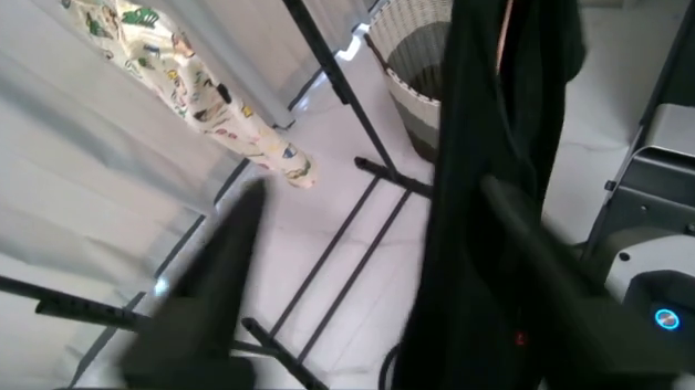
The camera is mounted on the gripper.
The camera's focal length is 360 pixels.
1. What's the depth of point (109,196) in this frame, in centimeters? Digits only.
132
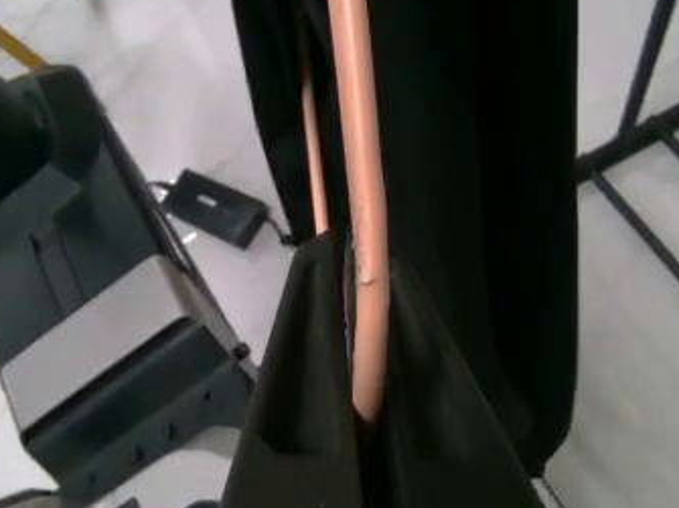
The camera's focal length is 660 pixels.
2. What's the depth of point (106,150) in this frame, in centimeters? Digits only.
47
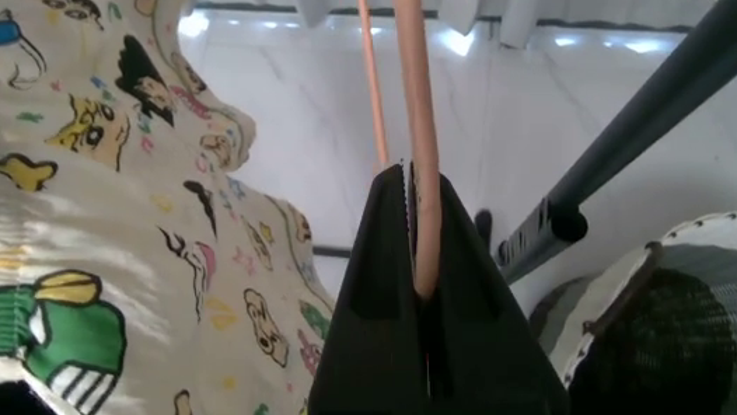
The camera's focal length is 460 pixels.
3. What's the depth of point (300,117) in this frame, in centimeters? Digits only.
119
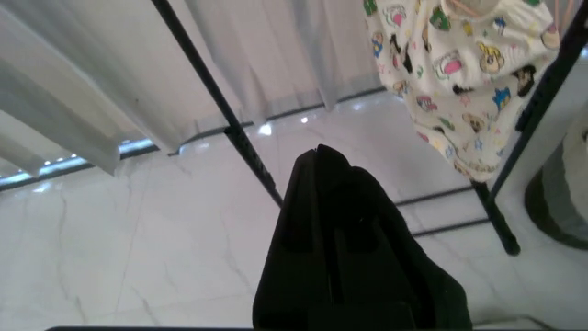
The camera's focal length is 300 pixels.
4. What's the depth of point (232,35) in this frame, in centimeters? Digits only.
129
